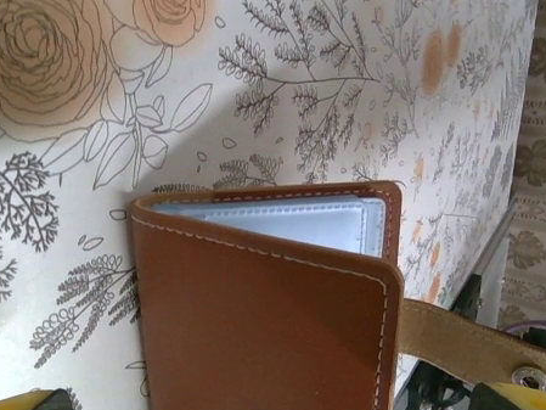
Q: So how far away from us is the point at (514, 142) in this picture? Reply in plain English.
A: Measured from the camera, the point at (514, 142) is 0.609 metres away.
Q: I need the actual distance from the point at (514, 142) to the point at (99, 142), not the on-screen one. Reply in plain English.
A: The segment joining the point at (514, 142) and the point at (99, 142) has a length of 0.606 metres.
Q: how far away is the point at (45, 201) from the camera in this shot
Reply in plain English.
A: The camera is separated from the point at (45, 201) by 0.109 metres.
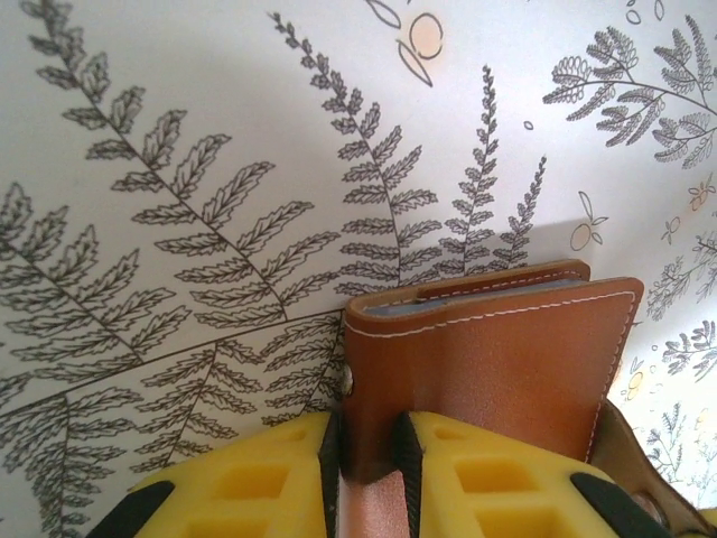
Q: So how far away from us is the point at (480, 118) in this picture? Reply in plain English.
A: Measured from the camera, the point at (480, 118) is 0.089 metres away.
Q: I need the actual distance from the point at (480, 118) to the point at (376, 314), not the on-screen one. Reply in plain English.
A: The segment joining the point at (480, 118) and the point at (376, 314) has a length of 0.046 metres.
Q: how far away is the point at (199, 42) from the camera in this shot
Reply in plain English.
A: The camera is separated from the point at (199, 42) by 0.060 metres.
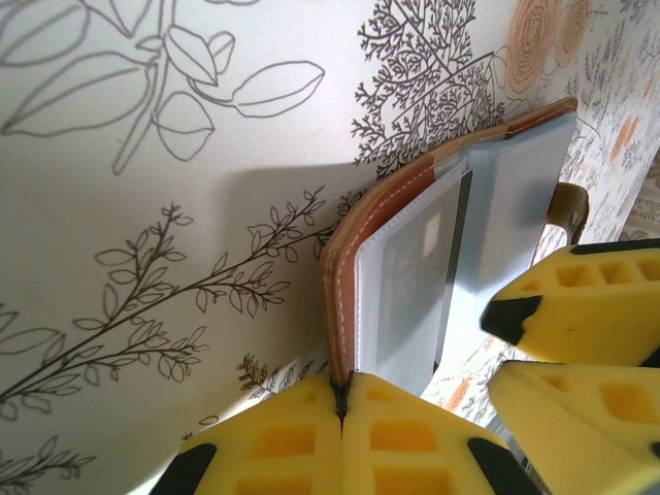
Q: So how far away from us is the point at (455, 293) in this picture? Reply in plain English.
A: Measured from the camera, the point at (455, 293) is 0.147 metres away.
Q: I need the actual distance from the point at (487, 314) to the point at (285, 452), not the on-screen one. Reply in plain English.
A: The segment joining the point at (487, 314) and the point at (285, 452) has a length of 0.086 metres.
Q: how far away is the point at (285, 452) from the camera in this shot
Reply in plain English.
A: The camera is separated from the point at (285, 452) by 0.071 metres.
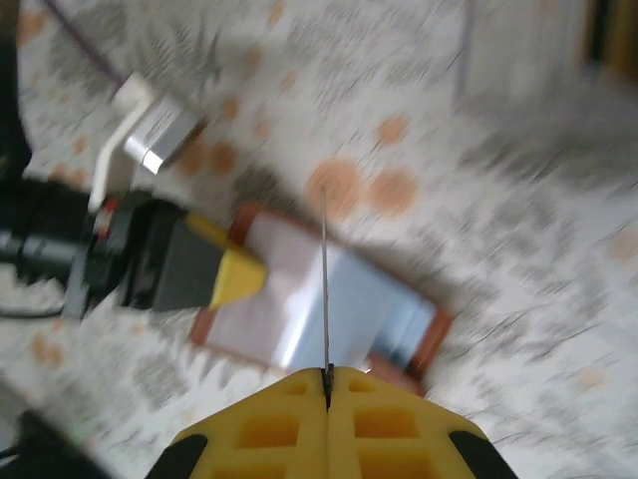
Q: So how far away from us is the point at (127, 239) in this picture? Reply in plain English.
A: Measured from the camera, the point at (127, 239) is 0.200 metres away.
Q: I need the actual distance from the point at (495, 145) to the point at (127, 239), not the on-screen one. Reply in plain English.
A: The segment joining the point at (495, 145) and the point at (127, 239) has a length of 0.202 metres.
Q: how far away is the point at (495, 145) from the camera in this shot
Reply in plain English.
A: The camera is separated from the point at (495, 145) by 0.210 metres.
